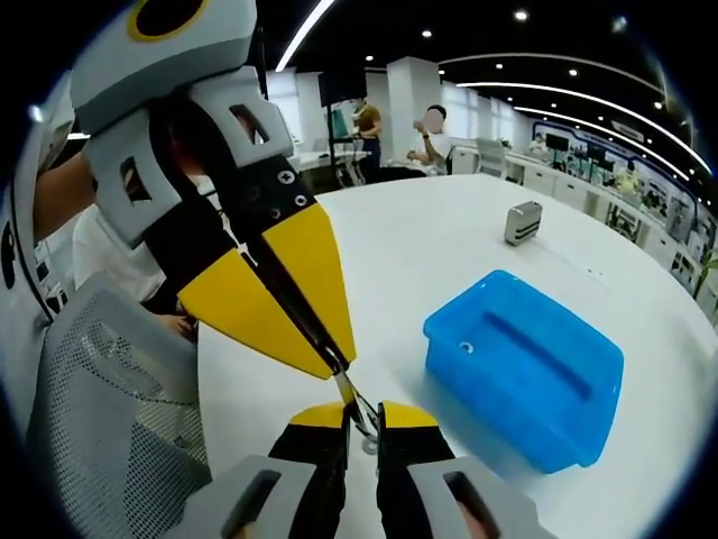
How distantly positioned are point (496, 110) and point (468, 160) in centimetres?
315.2

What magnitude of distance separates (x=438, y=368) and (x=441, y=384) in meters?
0.017

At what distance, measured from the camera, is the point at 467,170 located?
255.4 cm

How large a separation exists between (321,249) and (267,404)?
167 mm

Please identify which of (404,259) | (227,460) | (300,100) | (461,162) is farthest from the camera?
(300,100)

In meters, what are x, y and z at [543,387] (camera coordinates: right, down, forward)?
(0.163, 0.093, 0.152)

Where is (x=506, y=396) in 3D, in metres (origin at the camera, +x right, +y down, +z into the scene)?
(0.090, 0.070, 0.116)

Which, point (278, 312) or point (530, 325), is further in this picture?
point (530, 325)

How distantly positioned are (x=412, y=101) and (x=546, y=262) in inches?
150.74

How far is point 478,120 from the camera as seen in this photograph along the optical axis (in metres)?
3.797

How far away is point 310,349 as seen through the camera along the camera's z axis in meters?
0.065

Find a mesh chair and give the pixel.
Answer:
(101, 405)

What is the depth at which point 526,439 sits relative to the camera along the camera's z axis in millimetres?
106

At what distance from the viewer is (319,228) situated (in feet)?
0.226

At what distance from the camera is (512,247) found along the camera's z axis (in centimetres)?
35.8

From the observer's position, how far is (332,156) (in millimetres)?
1670

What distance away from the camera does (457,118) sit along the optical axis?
3722 millimetres

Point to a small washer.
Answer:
[368,446]

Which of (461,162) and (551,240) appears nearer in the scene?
(551,240)
